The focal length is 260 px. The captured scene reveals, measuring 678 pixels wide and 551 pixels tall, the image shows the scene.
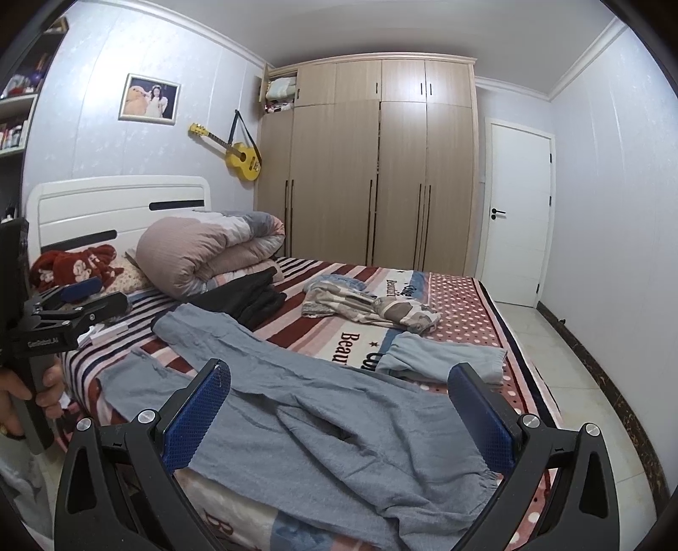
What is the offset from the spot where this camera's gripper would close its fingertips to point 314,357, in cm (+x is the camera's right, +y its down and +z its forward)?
(-5.6, 12.7, 48.1)

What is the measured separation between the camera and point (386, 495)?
23.7 cm

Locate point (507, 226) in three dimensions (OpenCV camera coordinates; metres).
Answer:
(1.803, -0.655, 2.298)

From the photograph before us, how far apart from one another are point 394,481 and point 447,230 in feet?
6.908

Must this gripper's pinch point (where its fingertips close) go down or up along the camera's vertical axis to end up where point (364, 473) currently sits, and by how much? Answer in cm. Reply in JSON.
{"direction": "down", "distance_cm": 20.5}

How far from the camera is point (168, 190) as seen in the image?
1442 mm

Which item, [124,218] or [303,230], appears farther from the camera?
[303,230]

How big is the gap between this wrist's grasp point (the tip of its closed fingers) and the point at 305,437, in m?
0.283

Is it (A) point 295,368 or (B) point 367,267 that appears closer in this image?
(A) point 295,368

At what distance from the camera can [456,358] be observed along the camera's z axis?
53.8 centimetres

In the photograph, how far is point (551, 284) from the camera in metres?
2.089

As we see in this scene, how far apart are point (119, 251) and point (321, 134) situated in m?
1.943

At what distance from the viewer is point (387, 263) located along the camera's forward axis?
7.523ft

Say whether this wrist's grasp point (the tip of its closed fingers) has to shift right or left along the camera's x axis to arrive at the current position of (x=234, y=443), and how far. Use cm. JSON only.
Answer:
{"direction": "left", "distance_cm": 15.9}

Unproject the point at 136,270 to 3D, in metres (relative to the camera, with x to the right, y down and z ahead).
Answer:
(-0.994, -0.091, 1.007)

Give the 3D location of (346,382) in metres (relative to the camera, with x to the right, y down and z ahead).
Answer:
(0.019, 0.191, 0.508)

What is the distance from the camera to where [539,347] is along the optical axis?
1.619m

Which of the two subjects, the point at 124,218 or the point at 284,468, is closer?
the point at 284,468

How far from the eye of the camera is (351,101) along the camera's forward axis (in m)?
1.947

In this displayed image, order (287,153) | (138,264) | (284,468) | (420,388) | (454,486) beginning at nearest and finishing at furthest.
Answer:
(454,486), (284,468), (420,388), (138,264), (287,153)

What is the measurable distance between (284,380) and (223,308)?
33.5 cm

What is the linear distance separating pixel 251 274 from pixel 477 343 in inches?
33.20

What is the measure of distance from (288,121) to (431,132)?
138.0cm

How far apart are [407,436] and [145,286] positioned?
4.043ft

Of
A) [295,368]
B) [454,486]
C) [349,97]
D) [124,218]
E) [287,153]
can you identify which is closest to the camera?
[454,486]

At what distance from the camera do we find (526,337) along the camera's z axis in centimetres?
179.0

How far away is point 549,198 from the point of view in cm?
200.9
